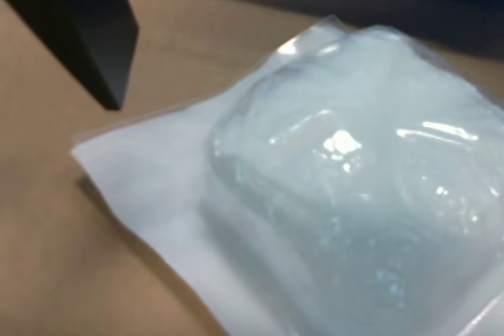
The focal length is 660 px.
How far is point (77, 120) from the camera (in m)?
0.151
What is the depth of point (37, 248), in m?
0.127
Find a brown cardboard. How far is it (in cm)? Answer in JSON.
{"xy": [85, 296], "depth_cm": 12.1}
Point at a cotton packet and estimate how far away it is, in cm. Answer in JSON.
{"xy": [357, 209], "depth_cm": 10.5}
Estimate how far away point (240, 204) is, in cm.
11.2
